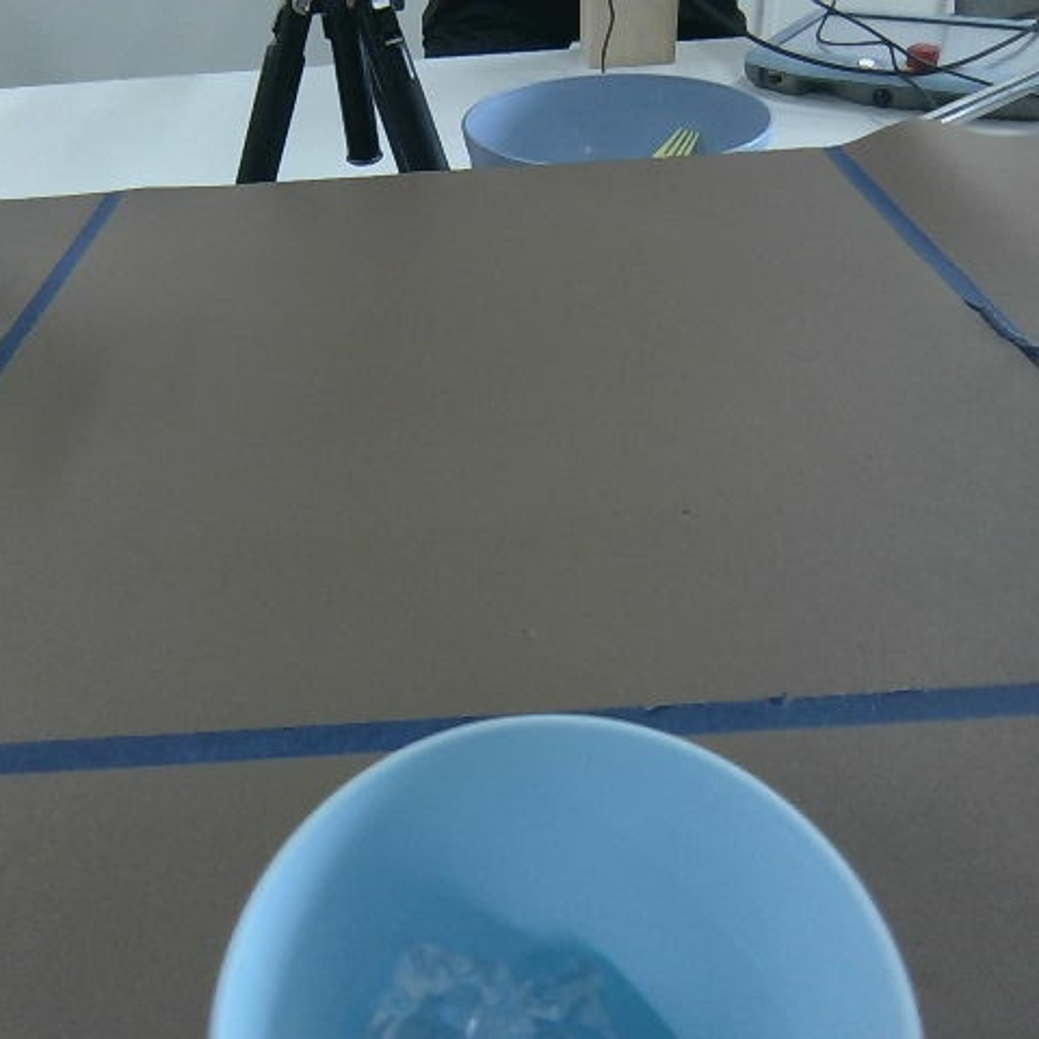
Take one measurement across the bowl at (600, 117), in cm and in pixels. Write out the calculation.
True span ≈ 19.4 cm
Edges: (463, 127), (766, 105)
Span in pixels = √((766 - 463)² + (127 - 105)²) = 304 px
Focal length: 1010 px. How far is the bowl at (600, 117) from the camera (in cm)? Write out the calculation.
Distance from the camera = focal length · true span / span in pixels = 1010 · 19.4 / 304 = 64.5 cm
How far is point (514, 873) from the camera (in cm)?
15.2
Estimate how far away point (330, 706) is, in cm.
25.6
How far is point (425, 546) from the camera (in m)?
0.304
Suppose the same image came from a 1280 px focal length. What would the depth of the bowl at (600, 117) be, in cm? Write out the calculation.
Distance from the camera = focal length · true span / span in pixels = 1280 · 19.4 / 304 = 81.7 cm
